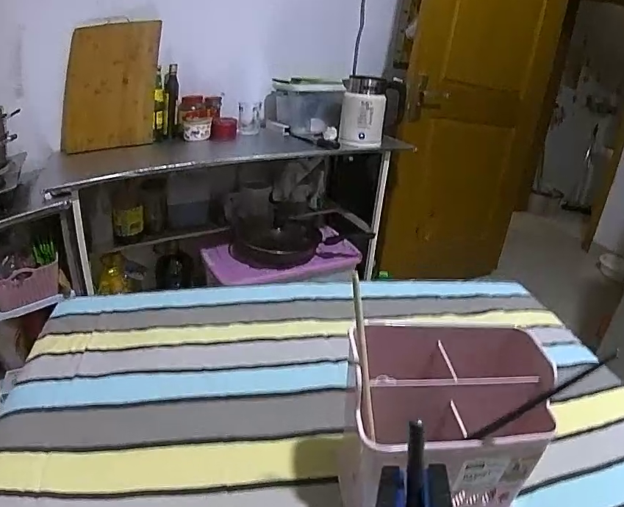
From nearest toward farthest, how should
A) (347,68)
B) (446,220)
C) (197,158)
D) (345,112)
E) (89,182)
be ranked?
(89,182) → (197,158) → (345,112) → (347,68) → (446,220)

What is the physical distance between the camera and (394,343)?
1.076ft

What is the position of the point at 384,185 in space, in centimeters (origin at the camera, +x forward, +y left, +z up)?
(156.6, -24.5, 24.1)

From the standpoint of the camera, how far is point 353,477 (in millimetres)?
296

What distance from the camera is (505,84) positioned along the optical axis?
68.66 inches

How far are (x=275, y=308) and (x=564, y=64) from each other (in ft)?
11.626

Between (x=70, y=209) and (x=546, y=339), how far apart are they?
113.0cm

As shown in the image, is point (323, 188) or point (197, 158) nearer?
point (197, 158)

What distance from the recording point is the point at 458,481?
0.900ft

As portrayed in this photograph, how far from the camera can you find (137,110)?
1408 mm

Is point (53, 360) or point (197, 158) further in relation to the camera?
point (197, 158)

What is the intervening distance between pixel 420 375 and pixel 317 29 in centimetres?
164.7

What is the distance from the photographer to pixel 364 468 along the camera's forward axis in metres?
0.268

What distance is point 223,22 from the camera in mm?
1474

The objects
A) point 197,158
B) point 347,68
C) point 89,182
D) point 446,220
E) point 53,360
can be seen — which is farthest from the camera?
point 446,220

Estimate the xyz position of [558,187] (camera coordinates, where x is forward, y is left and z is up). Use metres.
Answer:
(3.544, -2.102, 0.674)

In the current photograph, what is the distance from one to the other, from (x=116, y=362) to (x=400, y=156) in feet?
4.588

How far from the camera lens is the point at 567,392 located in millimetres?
445

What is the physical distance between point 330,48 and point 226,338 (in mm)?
1515

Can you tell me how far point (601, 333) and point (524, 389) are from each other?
6.187ft

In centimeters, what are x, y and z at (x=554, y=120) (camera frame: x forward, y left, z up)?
(329.4, -191.4, 122.2)

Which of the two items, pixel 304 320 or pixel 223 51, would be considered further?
pixel 223 51

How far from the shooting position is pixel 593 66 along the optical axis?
10.372 ft
